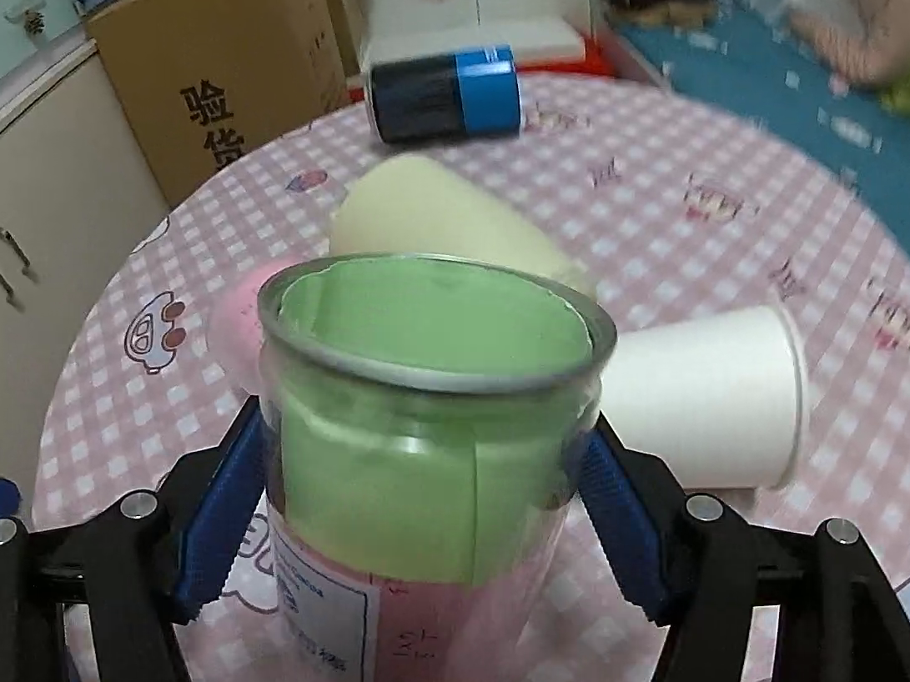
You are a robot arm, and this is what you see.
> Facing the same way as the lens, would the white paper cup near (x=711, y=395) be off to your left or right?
Right.
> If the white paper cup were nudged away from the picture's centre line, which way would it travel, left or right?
Right.
